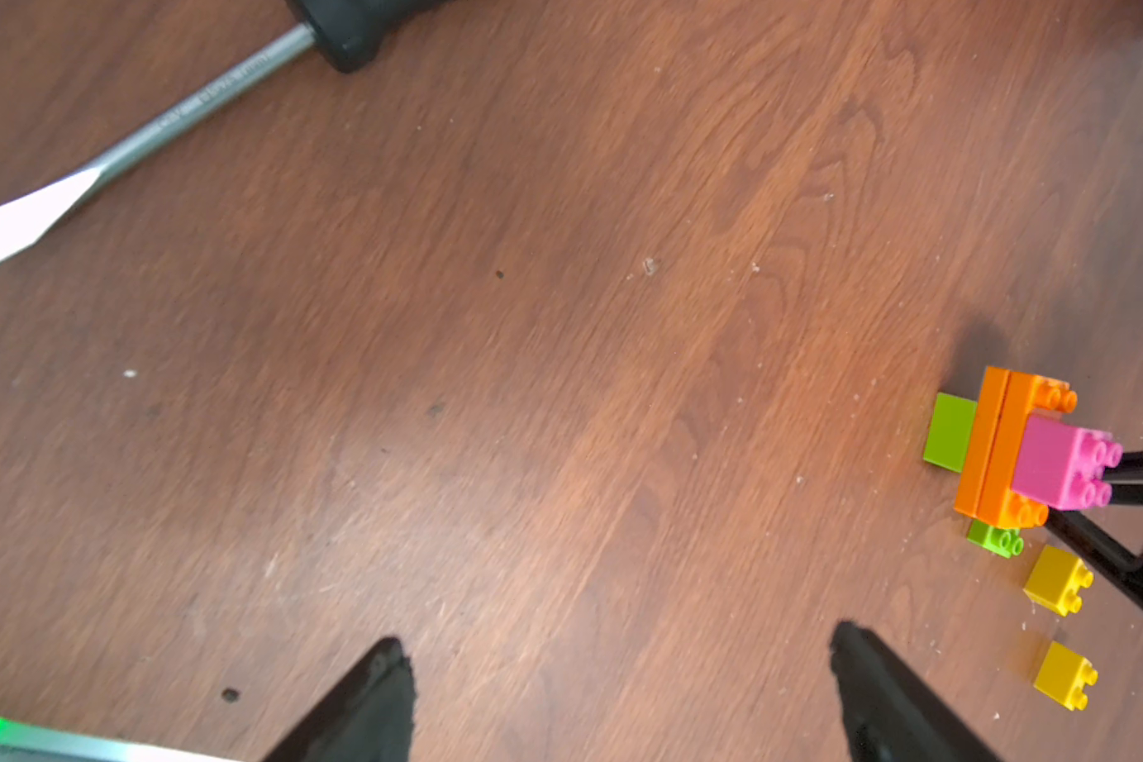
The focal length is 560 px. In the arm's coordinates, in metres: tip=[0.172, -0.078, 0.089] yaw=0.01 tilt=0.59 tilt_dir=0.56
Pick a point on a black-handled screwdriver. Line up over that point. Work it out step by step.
Black-handled screwdriver: at (364, 13)
Going straight down, the gripper lands at: (492, 460)
Gap right in the image ≈ -0.028 m
Gap up in the image ≈ 0.109 m
Image right, in the arm's axes = (cos(yaw), sin(yaw)) = (cos(0.01), sin(0.01)) = (1.000, 0.010)
Image up, in the arm's axes = (-sin(yaw), cos(yaw)) = (-0.010, 1.000)
Move = gap right * image right + gap up * image up = -0.028 * (1.000, 0.010) + 0.109 * (-0.010, 1.000) = (-0.029, 0.109) m
New position = tip + move = (0.172, -0.078) + (-0.029, 0.109) = (0.143, 0.031) m
Distance to move = sqrt((-0.029)^2 + 0.109^2) = 0.113 m
Lined up already (within 0.02 m)? 0.113 >= 0.02, so no
